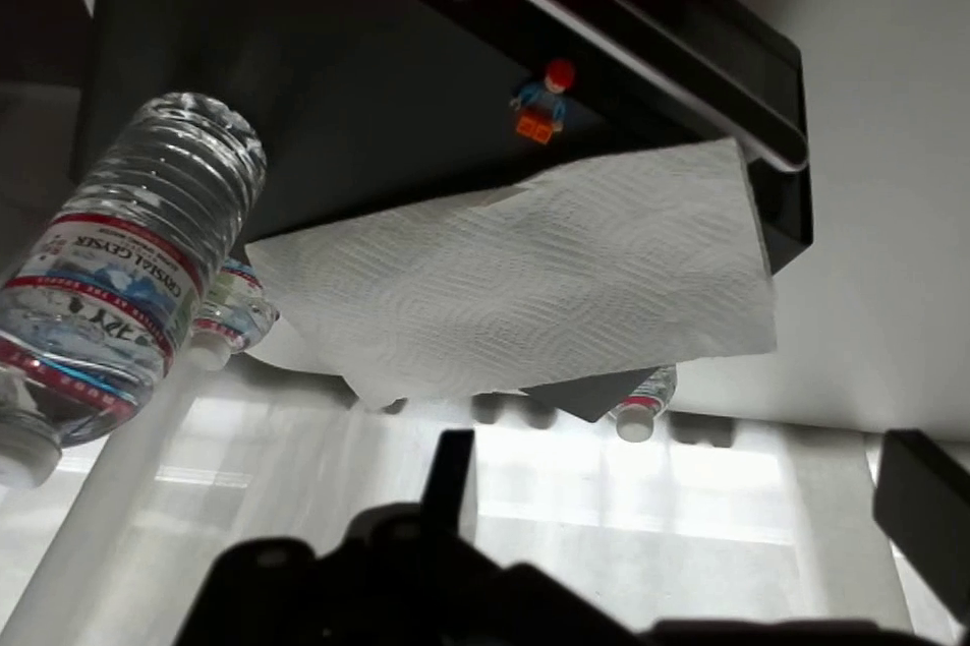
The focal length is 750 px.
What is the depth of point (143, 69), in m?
0.353
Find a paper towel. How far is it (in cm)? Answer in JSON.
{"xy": [581, 273], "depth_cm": 41.1}
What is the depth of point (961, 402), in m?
0.788
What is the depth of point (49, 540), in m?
0.680
